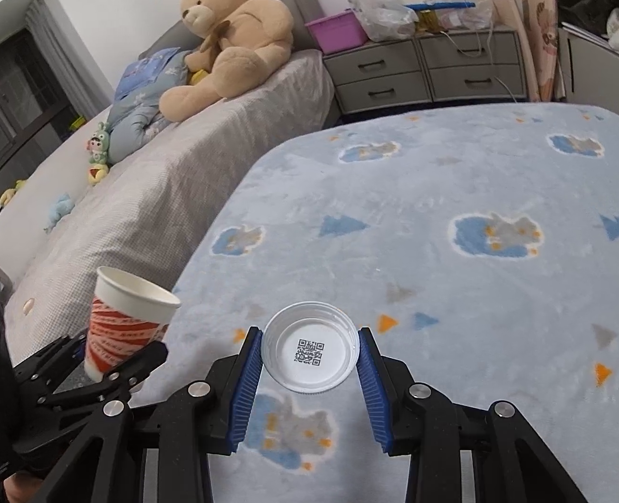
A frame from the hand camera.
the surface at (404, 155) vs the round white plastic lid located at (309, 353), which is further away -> The surface at (404, 155)
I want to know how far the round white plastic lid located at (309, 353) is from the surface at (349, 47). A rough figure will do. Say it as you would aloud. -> One hundred forty-two centimetres
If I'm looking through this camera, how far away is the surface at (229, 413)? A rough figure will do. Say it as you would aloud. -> Seven centimetres
